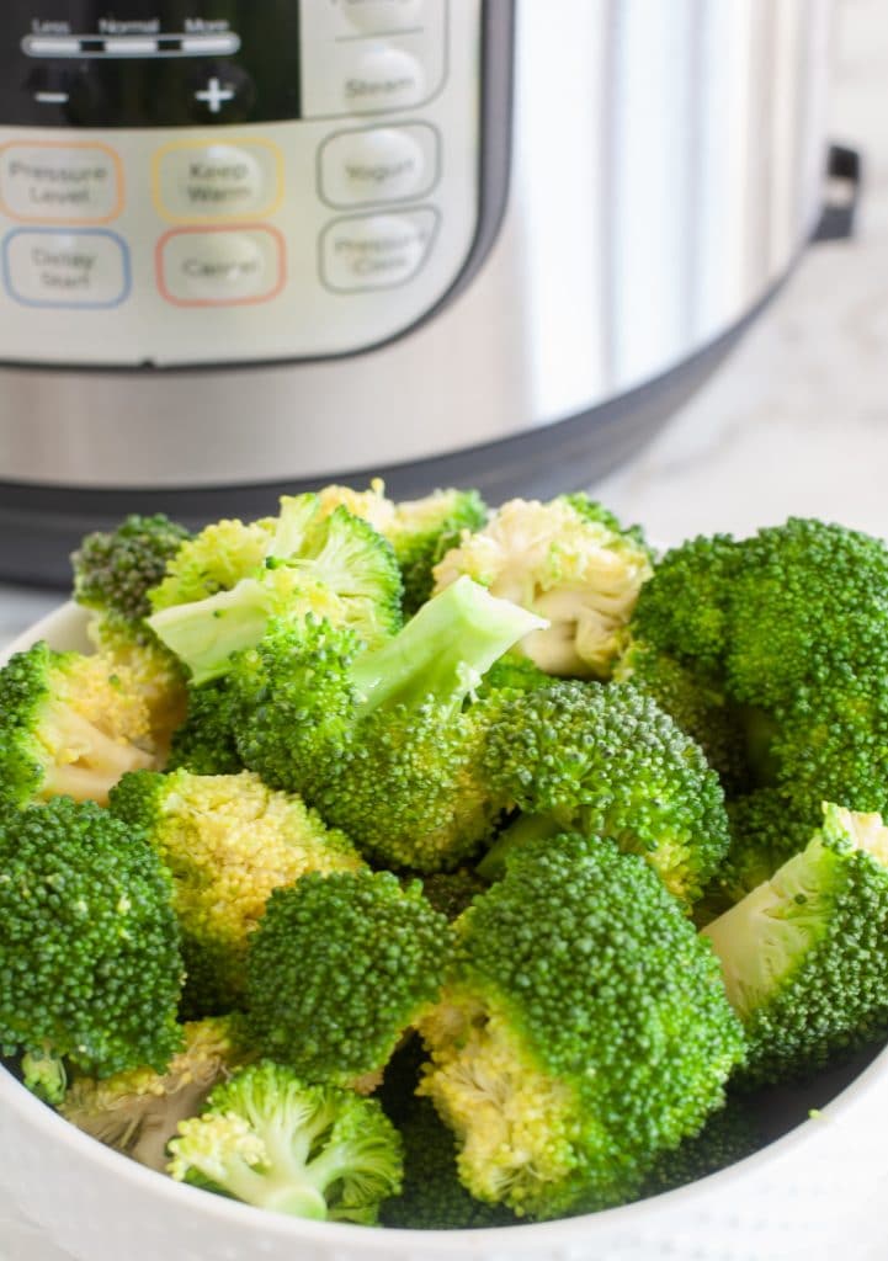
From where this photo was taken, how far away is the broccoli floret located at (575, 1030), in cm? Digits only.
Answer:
32.7
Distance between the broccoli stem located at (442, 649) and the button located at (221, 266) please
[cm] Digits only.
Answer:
12.8
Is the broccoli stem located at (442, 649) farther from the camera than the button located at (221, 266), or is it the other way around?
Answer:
button
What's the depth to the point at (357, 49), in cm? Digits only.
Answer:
44.4
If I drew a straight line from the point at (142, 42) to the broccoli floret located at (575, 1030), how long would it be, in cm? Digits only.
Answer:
21.5
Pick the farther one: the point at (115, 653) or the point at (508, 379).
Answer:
point at (508, 379)
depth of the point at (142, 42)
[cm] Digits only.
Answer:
43.5
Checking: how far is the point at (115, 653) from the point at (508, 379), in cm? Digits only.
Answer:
13.5
